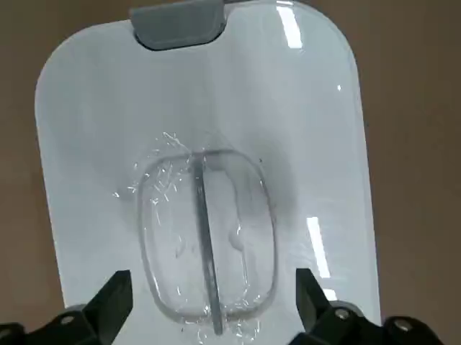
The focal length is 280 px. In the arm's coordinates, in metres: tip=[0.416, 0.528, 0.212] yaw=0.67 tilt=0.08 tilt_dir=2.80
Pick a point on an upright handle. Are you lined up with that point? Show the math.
Upright handle: pixel (205, 244)
Going straight down, the gripper lands at: (222, 248)
Gap right in the picture ≈ -0.012 m
Gap up in the picture ≈ 0.003 m
Picture right, in the arm's axes = (cos(yaw), sin(yaw)) = (cos(0.67), sin(0.67)) = (0.784, 0.621)
Picture up, in the arm's axes = (-sin(yaw), cos(yaw)) = (-0.621, 0.784)
Move = gap right · picture right + gap up · picture up = -0.012 · (0.784, 0.621) + 0.003 · (-0.621, 0.784) = (-0.011, -0.005) m
New position = tip + move = (0.416, 0.528) + (-0.011, -0.005) = (0.405, 0.523) m
Length of the move = √((-0.011)² + (-0.005)²) = 0.012 m
Lined up (within 0.02 m)? 0.012 < 0.02, so yes
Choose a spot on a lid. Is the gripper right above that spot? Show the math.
Lid: pixel (94, 180)
Going straight down, the gripper lands at: (222, 248)
Gap right in the picture ≈ -0.090 m
Gap up in the picture ≈ 0.049 m
Picture right, in the arm's axes = (cos(yaw), sin(yaw)) = (cos(0.67), sin(0.67)) = (0.784, 0.621)
Picture up, in the arm's axes = (-sin(yaw), cos(yaw)) = (-0.621, 0.784)
Move = gap right · picture right + gap up · picture up = -0.090 · (0.784, 0.621) + 0.049 · (-0.621, 0.784) = (-0.101, -0.017) m
New position = tip + move = (0.416, 0.528) + (-0.101, -0.017) = (0.315, 0.511) m
Length of the move = √((-0.101)² + (-0.017)²) = 0.102 m
Lined up (within 0.02 m)? 0.102 ≥ 0.02, so no
